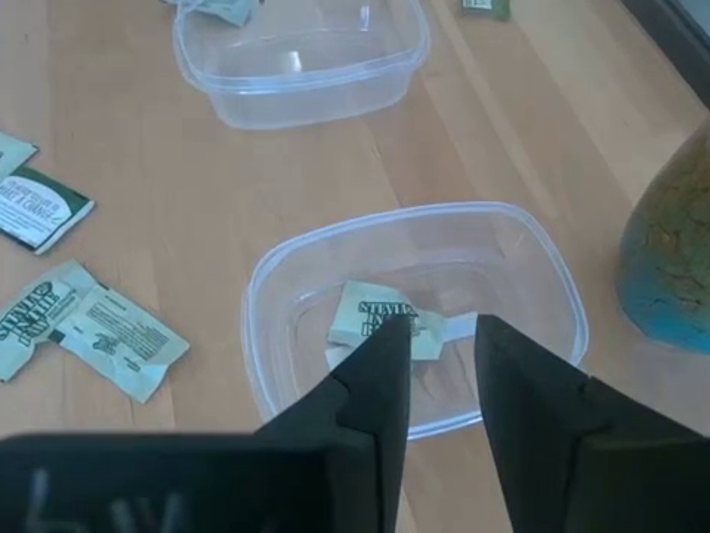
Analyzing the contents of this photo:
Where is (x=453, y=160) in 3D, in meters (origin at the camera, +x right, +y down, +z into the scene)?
(0.062, -0.067, 0.300)

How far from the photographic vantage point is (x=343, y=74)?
10.77 inches

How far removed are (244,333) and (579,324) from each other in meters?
0.162

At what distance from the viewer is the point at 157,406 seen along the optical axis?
23.5 cm

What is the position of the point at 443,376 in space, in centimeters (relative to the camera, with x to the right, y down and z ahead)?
(4.5, 5.5, 24.0)

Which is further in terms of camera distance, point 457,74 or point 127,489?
point 457,74

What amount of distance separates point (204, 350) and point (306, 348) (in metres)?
0.050

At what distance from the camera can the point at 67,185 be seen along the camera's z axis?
0.949ft

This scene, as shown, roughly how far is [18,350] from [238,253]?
11.2 centimetres

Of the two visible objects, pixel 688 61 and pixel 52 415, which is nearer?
pixel 52 415

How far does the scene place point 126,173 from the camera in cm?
29.4

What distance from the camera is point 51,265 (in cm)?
26.7

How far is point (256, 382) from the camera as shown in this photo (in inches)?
8.76

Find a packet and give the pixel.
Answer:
[382, 320]

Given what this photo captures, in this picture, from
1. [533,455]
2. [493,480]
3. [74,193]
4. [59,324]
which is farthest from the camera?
[74,193]

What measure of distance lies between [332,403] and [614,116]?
337 mm

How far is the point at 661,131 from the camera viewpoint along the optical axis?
31.3 cm

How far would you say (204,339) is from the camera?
249 millimetres
